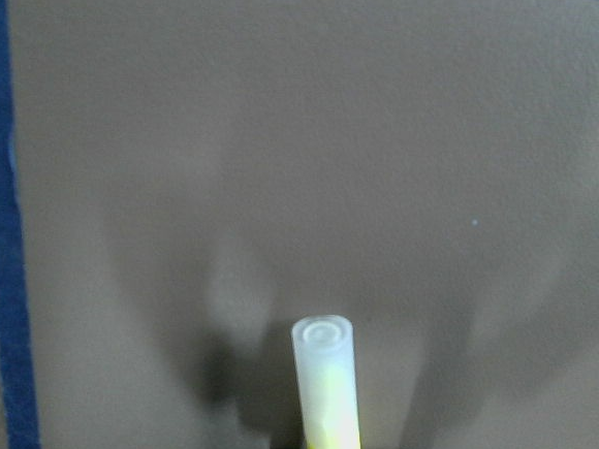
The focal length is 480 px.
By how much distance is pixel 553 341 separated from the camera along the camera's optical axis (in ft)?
0.447

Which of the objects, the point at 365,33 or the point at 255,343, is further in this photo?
the point at 255,343

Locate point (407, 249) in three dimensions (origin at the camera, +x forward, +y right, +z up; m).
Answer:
(0.124, 0.028, -0.006)

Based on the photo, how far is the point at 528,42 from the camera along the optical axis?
0.343ft

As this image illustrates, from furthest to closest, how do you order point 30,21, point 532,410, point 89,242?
1. point 532,410
2. point 89,242
3. point 30,21

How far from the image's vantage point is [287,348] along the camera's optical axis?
0.136 m

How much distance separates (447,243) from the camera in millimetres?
124

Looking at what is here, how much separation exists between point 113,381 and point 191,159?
72mm

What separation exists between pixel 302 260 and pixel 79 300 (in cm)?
6.1

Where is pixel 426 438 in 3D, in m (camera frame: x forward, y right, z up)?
(0.150, 0.040, -0.067)

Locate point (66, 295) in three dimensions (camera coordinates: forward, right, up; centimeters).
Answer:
(12.8, -6.2, -1.9)

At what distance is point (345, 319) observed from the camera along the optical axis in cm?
13.0

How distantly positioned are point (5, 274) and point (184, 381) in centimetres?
5.6

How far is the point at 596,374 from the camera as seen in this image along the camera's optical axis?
0.141 metres

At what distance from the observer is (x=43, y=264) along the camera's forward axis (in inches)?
4.91

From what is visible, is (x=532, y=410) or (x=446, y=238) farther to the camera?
(x=532, y=410)

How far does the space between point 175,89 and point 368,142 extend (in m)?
0.046

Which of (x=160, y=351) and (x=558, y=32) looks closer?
(x=558, y=32)

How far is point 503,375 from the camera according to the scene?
141 mm

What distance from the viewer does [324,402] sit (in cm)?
12.9

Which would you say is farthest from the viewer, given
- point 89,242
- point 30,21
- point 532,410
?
point 532,410

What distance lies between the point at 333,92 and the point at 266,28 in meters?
0.020

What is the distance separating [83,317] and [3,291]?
0.070 feet
